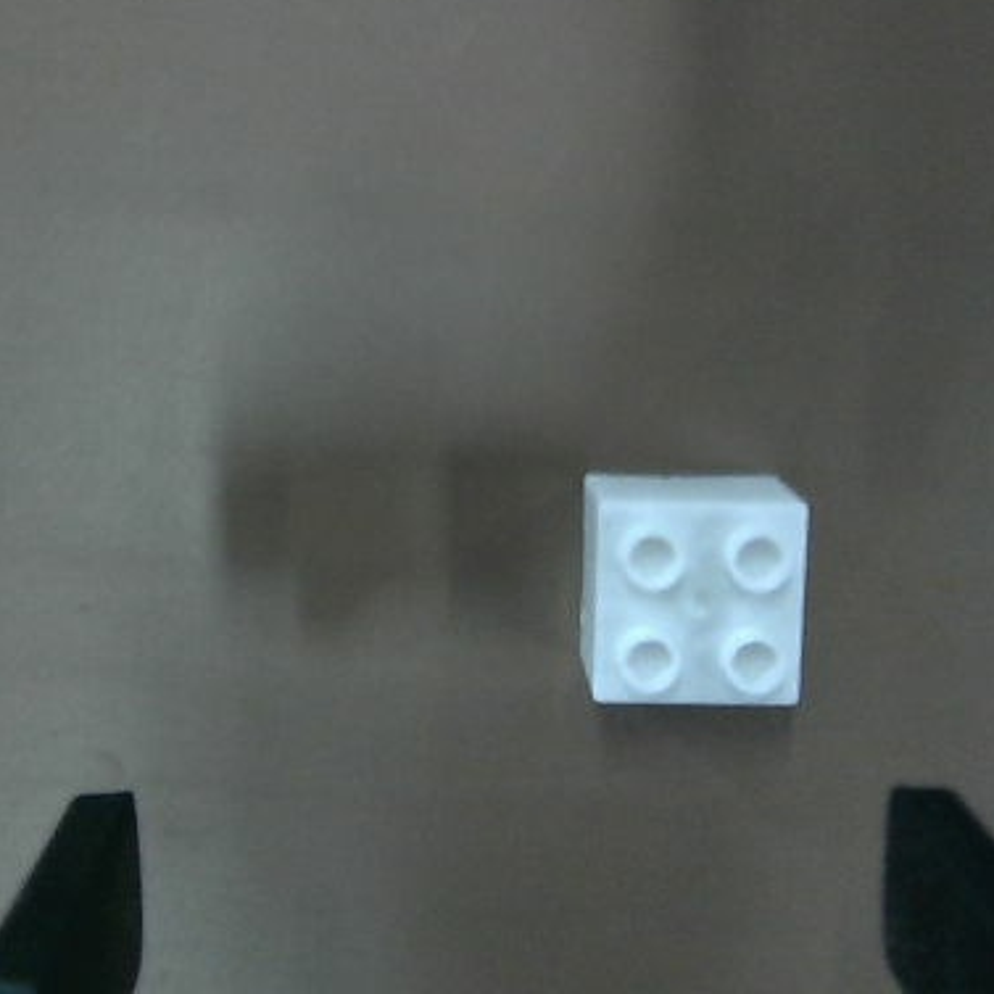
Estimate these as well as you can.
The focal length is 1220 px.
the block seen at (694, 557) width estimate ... 3.2 centimeters.
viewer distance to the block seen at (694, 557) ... 17.7 centimeters.
